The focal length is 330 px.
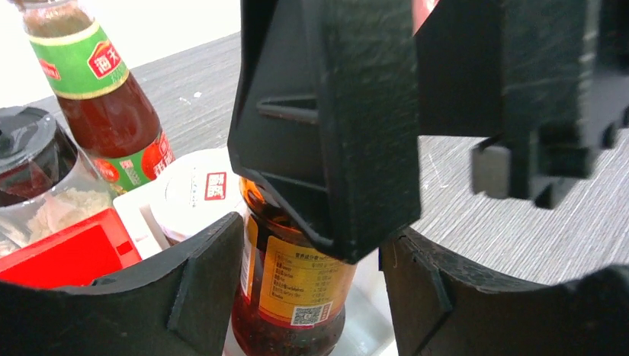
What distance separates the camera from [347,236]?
54 mm

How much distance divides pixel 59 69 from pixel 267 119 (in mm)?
153

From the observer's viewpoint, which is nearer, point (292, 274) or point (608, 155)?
point (292, 274)

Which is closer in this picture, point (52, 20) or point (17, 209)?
point (52, 20)

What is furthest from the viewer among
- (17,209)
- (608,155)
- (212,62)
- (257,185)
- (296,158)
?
(212,62)

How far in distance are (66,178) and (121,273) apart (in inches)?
6.24

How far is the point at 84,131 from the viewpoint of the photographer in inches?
7.89

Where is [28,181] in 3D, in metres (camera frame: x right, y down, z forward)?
(-0.158, 0.002, 0.181)

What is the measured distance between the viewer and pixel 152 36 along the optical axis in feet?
1.469

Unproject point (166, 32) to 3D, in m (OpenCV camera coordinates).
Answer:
(-0.205, -0.202, 0.457)

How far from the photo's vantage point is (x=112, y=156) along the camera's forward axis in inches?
8.44

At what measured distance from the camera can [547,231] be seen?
0.287 meters

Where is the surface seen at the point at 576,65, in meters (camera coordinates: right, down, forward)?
(0.034, -0.014, 0.042)

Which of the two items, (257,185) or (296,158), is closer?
(296,158)

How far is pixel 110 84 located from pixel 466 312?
209 millimetres

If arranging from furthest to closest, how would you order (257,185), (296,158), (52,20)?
(52,20)
(257,185)
(296,158)

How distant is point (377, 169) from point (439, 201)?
0.897ft

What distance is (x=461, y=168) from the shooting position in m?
0.332

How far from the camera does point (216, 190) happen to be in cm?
17.9

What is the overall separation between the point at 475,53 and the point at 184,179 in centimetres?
15.2

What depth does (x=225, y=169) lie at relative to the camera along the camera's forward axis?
0.622ft

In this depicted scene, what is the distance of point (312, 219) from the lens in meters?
0.069
